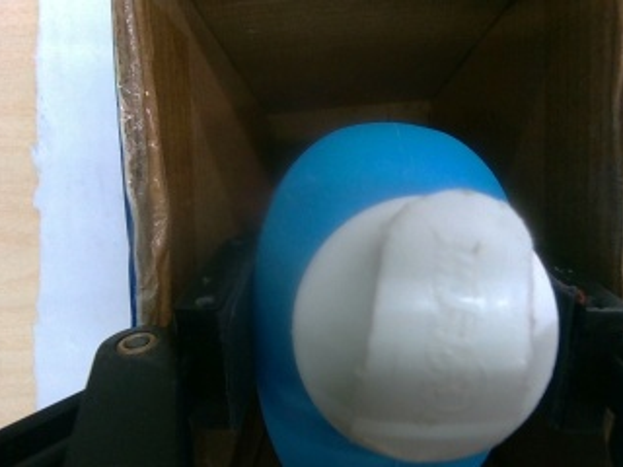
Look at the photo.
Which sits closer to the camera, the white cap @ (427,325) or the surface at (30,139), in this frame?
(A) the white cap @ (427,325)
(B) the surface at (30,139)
(A) the white cap @ (427,325)
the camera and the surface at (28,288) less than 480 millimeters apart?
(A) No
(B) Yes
(B) Yes
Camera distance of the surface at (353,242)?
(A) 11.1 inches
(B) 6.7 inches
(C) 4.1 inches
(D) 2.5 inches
(D) 2.5 inches
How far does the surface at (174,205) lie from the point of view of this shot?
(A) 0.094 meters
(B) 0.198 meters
(A) 0.094 meters
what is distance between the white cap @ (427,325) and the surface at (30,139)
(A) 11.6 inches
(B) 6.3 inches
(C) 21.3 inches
(A) 11.6 inches
